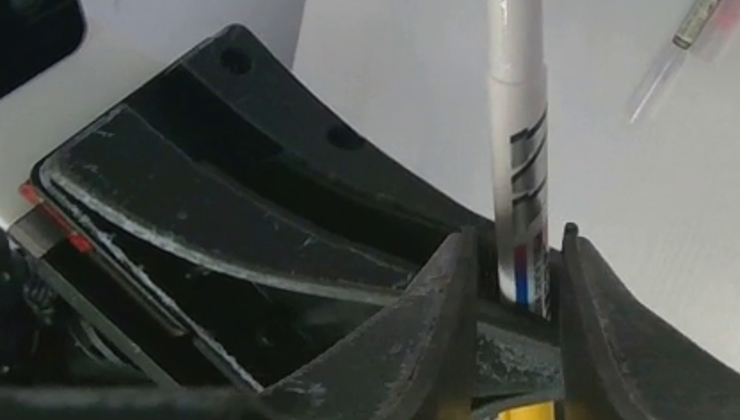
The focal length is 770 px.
> Check which of the surface at [696, 283] and the surface at [24, 260] is farther from the camera.
the surface at [696, 283]
> Check which of the surface at [621, 298] and the surface at [659, 383] is farther from the camera.
the surface at [621, 298]
> Check which of the surface at [401, 100] and the surface at [287, 38] is farther from the camera.
the surface at [287, 38]
> Where along the depth axis is the surface at [24, 175], counting from the camera?
0.191 meters
> From the surface at [696, 283], how far is the surface at [24, 175]?
0.303 meters
> Not the pixel distance, the real one: how far is the surface at [287, 38] from the surface at [621, 298]?
0.677 meters
> Taking depth into account, what's the distance between the surface at [401, 100] and the surface at [659, 383]?
0.499 meters
